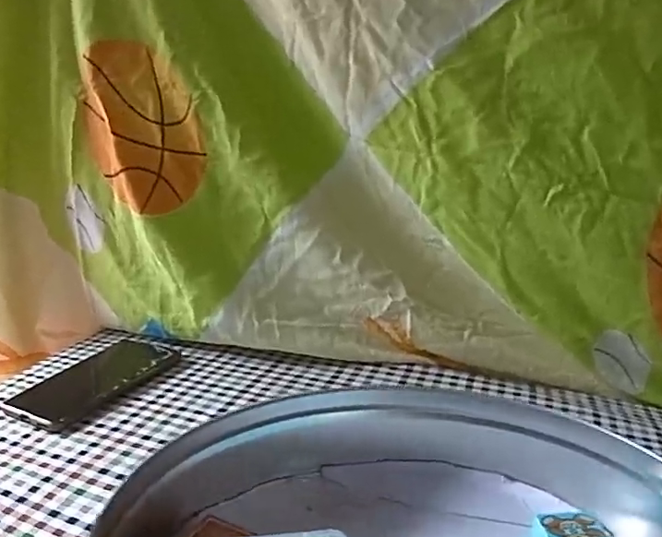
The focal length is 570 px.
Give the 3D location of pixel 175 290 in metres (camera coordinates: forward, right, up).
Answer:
(0.491, -0.138, -0.015)

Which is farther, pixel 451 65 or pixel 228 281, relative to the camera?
pixel 228 281

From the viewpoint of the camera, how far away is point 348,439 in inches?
11.69

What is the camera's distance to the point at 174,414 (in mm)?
389

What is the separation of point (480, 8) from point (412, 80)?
80 millimetres

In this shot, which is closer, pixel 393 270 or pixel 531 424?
pixel 531 424

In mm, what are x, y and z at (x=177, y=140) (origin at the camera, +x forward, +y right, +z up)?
(477, -134, 116)

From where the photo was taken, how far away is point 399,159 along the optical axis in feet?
1.469

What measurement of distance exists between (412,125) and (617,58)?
0.171 metres

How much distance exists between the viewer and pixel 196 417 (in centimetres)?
38.6

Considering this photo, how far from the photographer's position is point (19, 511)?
0.850 ft

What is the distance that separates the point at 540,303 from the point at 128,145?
0.379 meters

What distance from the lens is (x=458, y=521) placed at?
26.7 cm

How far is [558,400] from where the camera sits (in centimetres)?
44.1

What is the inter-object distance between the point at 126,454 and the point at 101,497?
4.8cm

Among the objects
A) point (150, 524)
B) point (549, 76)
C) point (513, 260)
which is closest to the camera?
point (150, 524)

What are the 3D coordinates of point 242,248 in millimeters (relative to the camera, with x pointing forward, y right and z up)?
(484, -76, 19)

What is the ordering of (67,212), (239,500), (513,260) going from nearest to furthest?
(239,500), (513,260), (67,212)

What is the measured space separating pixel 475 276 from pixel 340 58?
0.211 meters

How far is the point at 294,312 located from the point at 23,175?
323 mm

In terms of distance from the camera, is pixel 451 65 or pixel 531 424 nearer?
pixel 531 424

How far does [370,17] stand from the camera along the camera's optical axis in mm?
417

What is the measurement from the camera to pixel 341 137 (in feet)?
1.514
